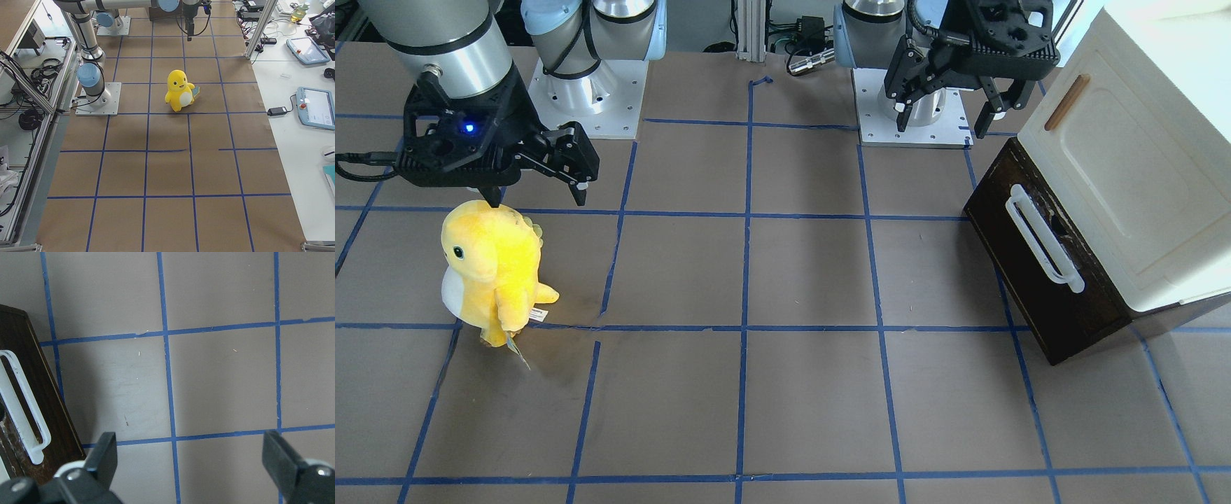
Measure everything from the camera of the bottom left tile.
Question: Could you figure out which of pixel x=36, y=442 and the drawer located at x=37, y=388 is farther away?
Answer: The more distant is the drawer located at x=37, y=388.

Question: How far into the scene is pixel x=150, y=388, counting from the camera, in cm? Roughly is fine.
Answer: About 53 cm.

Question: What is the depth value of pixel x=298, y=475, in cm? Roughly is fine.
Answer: Around 11 cm.

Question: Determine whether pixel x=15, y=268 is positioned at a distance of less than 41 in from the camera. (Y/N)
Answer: Y.

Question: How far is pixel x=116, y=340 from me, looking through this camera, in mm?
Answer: It's about 520 mm away.

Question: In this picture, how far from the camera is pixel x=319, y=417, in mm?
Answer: Close to 544 mm.

